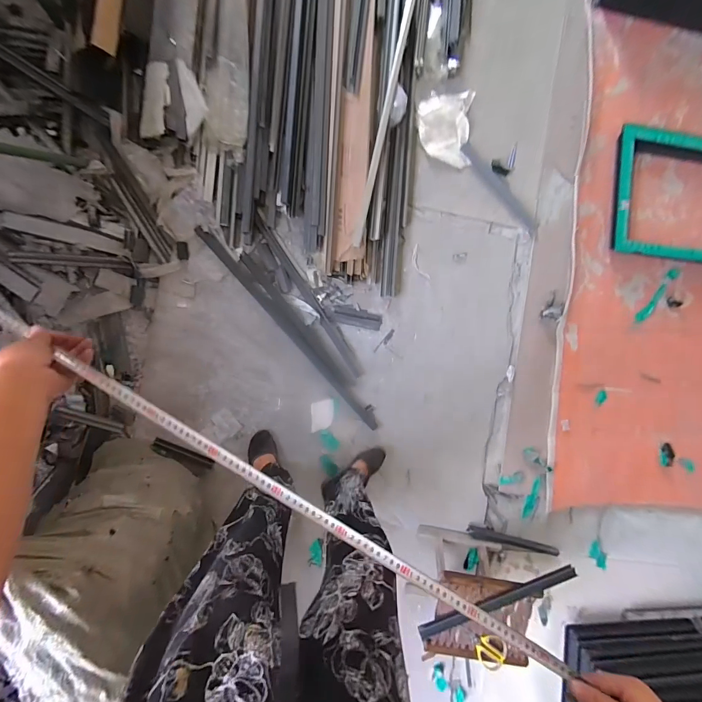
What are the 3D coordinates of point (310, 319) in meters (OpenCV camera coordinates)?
(-0.139, -0.109, 1.214)

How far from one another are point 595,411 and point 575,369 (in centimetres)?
19.6

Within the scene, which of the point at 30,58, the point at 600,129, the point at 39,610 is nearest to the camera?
the point at 39,610

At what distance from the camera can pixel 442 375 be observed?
4.378 feet

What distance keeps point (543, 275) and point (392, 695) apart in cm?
133.3

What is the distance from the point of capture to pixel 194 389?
1.173 meters

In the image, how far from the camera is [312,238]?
3.816ft

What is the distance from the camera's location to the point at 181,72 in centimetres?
105.9

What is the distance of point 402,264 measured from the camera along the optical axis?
1.268m

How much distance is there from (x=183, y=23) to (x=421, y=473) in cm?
168.0

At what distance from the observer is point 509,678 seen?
1.336 meters

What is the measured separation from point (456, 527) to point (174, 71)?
177.1 centimetres

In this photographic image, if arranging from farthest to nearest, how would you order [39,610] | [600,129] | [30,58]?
[600,129], [30,58], [39,610]

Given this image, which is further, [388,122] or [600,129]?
[600,129]

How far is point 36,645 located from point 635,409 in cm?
184.2

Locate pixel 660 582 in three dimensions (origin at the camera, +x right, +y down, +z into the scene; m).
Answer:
(1.227, 0.914, 1.391)

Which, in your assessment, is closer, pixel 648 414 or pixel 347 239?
pixel 347 239

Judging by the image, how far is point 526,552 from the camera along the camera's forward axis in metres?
1.365

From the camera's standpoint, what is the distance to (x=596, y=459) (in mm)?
1397

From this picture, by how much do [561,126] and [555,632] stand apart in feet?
6.383

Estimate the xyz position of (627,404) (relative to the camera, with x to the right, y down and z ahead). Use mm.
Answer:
(1109, 216, 1408)

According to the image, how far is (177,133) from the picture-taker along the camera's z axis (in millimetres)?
1081

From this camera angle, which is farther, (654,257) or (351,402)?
(654,257)
